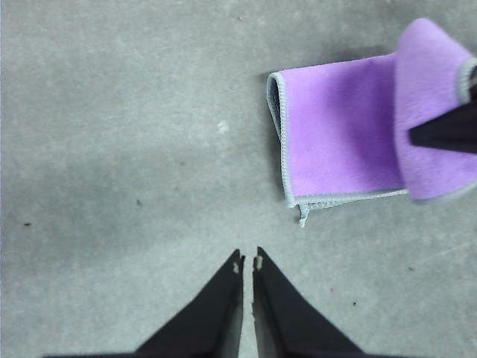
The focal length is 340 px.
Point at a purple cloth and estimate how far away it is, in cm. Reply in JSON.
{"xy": [343, 115], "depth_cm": 26.9}
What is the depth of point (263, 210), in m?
0.264
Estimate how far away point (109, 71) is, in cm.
26.2
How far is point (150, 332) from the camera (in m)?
0.235
